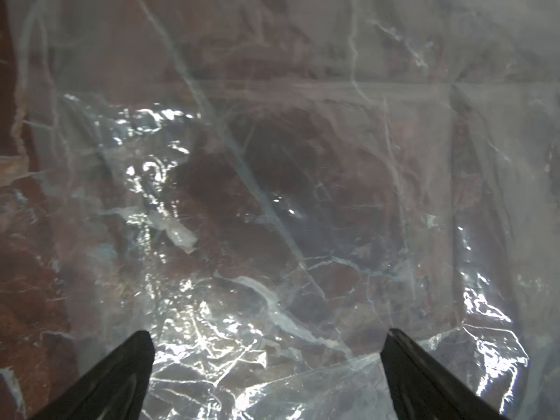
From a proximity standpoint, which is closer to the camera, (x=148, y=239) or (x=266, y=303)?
(x=148, y=239)

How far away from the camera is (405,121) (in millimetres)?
168

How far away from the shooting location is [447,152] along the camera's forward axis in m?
0.180

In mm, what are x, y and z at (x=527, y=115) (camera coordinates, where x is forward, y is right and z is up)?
(197, 195, 70)

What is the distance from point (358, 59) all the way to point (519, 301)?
0.777ft

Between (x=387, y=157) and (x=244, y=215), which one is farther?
(x=387, y=157)

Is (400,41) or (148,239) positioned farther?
(400,41)

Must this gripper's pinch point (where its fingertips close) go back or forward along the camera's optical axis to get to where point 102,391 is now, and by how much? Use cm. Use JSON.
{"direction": "back", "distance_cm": 3.0}

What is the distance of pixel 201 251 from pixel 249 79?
0.100 m

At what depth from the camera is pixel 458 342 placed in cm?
20.3

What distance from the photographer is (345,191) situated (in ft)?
0.529

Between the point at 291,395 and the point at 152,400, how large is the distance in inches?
3.58

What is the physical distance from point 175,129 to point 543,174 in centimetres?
28.9

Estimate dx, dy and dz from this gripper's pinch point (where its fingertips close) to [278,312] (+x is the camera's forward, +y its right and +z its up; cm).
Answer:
(6.2, 0.4, -1.4)

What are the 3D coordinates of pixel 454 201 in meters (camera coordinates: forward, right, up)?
(0.186, 0.132, 0.006)

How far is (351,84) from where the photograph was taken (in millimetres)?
154

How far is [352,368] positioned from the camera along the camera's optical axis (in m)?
0.178

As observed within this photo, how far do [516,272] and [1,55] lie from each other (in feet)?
1.217

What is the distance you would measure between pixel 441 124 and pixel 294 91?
11.3 centimetres

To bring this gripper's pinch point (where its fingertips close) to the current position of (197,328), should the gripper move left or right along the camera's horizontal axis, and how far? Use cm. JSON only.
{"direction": "left", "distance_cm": 4.6}

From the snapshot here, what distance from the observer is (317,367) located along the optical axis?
170 millimetres

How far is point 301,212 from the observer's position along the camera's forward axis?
0.154m

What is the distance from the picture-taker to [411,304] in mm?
186

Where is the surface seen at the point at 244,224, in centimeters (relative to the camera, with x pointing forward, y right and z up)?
(14.5, -2.3, -0.9)

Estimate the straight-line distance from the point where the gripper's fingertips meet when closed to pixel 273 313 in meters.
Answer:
0.063
